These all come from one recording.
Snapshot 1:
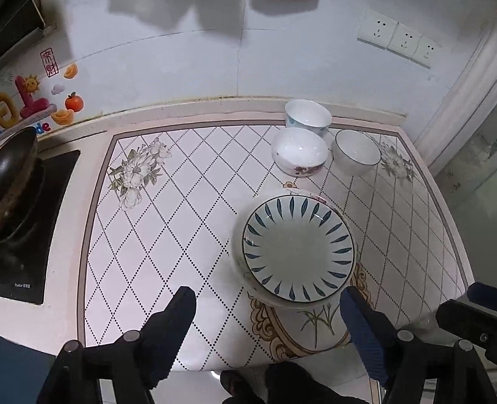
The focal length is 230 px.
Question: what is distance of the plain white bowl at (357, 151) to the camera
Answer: 48.9 cm

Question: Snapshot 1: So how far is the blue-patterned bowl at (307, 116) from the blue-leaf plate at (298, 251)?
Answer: 33.3 cm

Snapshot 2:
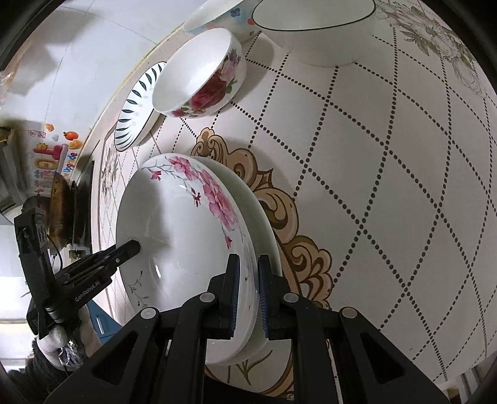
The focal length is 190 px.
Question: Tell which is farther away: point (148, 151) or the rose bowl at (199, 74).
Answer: point (148, 151)

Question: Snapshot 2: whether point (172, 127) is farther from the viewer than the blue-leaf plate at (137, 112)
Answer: no

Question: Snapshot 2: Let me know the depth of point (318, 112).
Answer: 14.0 cm

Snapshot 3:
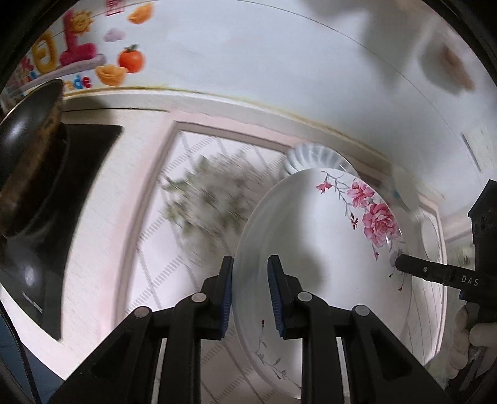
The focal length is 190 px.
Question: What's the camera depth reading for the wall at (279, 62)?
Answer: 23.4 cm

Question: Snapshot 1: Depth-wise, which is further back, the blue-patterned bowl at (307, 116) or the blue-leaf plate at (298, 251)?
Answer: the blue-patterned bowl

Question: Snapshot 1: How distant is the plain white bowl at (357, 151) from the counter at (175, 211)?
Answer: 42.0 cm

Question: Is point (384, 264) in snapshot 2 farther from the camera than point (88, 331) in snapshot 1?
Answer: no

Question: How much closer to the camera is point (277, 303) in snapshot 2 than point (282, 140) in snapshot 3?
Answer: 27.1 cm

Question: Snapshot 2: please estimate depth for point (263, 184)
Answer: 16.3 cm

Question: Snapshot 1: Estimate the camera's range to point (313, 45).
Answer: 43.2 cm

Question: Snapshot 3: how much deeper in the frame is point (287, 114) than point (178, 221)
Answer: 8.3 cm

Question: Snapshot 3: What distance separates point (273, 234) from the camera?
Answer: 13.3 cm

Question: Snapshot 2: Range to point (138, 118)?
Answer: 30.5 cm

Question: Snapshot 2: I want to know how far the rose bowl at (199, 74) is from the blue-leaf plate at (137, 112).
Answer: 19.9 cm

